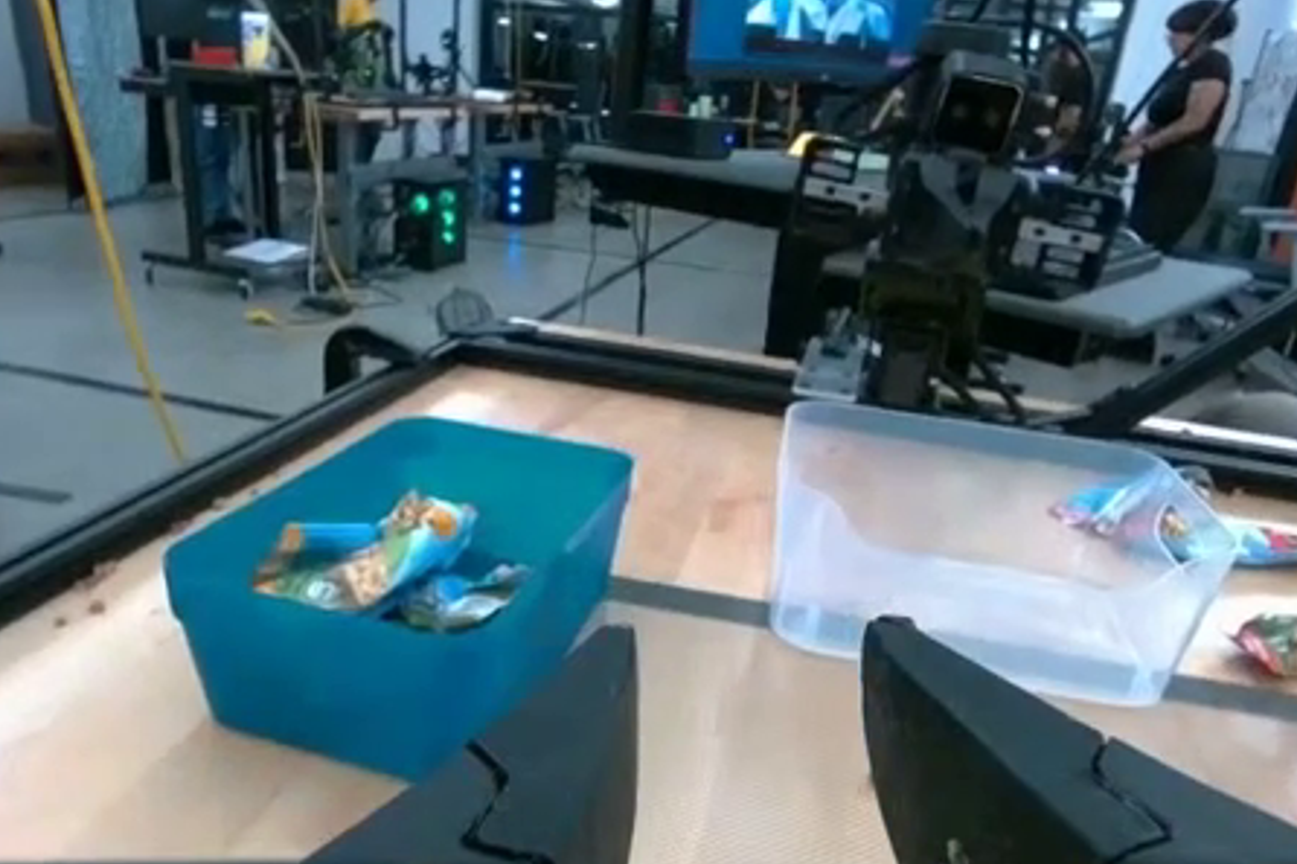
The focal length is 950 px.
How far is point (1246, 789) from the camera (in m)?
0.367
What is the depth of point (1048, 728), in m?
0.077
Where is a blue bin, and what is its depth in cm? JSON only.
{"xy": [362, 690], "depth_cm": 31.5}
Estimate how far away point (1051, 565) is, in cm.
52.8
